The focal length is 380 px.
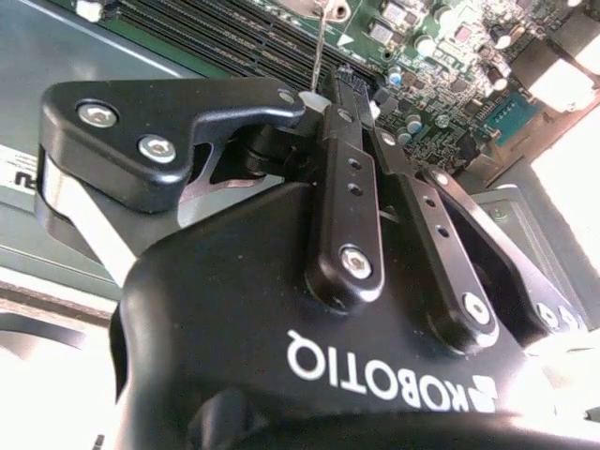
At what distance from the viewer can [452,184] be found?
0.372ft

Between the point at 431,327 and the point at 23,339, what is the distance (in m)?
0.339

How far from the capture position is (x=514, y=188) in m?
0.188

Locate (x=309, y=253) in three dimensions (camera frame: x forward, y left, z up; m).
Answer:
(0.067, -0.002, -0.005)

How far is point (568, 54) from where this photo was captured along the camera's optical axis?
164mm

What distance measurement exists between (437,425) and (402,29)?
183mm

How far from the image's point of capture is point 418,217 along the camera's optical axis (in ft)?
0.281

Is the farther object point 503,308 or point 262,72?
point 262,72

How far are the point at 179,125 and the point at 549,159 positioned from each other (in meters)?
0.178

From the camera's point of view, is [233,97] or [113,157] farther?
[233,97]

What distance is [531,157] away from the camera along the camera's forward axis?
18.8cm

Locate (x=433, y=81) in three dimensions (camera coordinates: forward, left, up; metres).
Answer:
(0.198, -0.072, 0.076)

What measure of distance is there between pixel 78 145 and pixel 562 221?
18.1 cm

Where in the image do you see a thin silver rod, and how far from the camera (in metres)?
(320, 47), 0.186 metres

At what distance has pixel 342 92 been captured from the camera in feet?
0.432

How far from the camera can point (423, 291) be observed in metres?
0.073

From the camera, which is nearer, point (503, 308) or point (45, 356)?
point (503, 308)

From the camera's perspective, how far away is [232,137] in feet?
0.339
